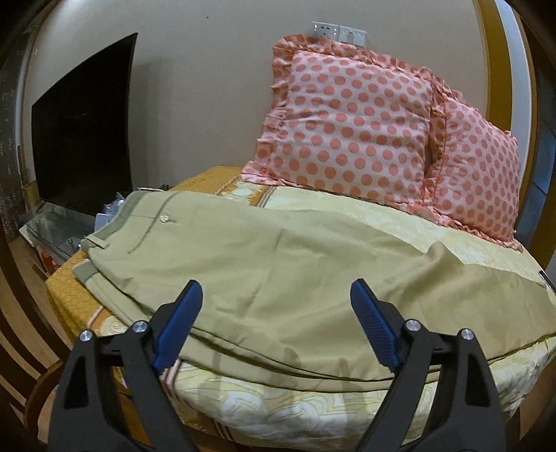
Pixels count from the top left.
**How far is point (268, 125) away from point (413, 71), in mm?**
484mm or so.

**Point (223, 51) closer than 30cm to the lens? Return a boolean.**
false

